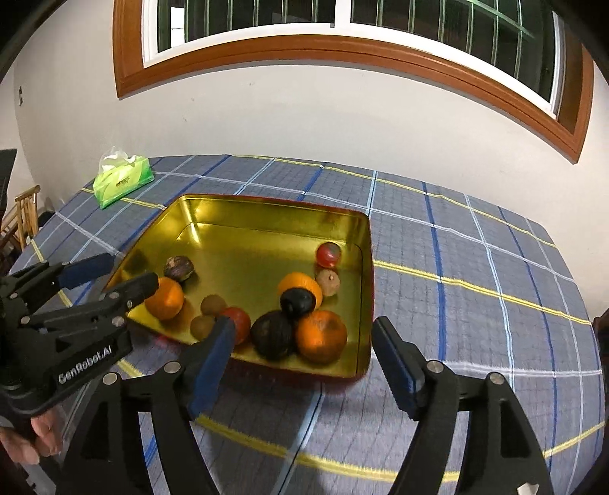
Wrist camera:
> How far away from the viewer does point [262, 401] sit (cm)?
15.4 centimetres
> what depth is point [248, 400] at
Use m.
0.154 metres
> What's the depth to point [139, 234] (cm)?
28.6 centimetres
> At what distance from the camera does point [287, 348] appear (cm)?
17.2 centimetres
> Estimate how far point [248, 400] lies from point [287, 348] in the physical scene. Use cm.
5.3 centimetres
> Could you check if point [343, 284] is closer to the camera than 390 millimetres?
yep
